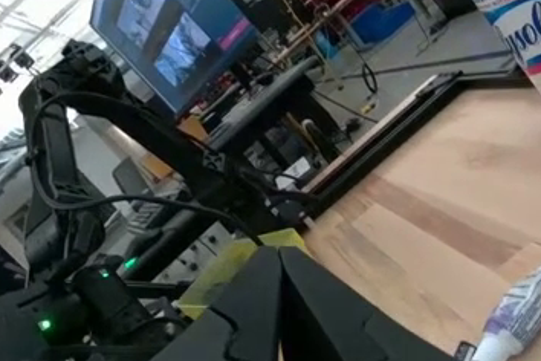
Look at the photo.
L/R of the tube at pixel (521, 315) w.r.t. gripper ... right
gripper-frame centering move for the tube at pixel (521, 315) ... 17.7 centimeters to the right and 13.6 centimeters down
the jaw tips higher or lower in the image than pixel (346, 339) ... higher
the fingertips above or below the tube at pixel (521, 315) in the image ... above
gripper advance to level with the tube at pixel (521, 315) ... 17.1 centimeters
